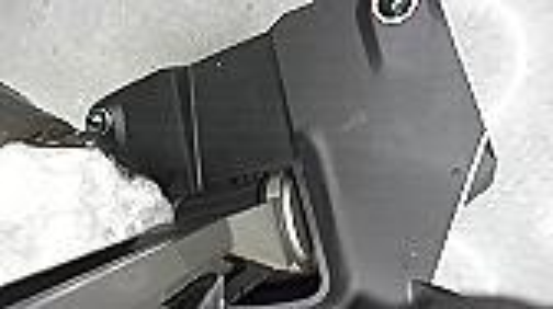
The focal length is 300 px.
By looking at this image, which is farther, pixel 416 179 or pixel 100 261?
pixel 416 179

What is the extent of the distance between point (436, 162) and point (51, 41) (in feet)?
3.974

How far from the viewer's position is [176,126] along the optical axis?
1.724 feet

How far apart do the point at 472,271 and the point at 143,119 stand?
71.8 cm

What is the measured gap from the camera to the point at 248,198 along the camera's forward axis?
329mm

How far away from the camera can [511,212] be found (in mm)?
572

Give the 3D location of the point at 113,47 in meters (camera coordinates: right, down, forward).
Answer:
(-0.497, -0.329, 0.911)

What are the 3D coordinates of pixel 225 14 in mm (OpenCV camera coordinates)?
(-129, -360, 763)

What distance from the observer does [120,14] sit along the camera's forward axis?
35.04 inches

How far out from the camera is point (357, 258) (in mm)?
369

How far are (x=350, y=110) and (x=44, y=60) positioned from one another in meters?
1.117

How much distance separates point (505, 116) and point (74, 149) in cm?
71.0

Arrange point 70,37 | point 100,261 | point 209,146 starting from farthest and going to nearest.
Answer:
point 70,37 > point 209,146 > point 100,261

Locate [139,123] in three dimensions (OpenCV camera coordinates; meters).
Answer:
(-0.250, -0.058, 0.548)

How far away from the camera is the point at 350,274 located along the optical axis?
1.207ft

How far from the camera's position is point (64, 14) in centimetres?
95.2

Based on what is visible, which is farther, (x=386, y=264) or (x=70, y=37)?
(x=70, y=37)

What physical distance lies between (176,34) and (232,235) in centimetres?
73.4

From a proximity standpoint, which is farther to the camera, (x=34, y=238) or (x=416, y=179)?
(x=416, y=179)

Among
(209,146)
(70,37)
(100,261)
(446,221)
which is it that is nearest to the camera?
(100,261)

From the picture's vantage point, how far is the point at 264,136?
469mm

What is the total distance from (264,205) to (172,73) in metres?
0.352

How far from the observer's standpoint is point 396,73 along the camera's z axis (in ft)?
1.237
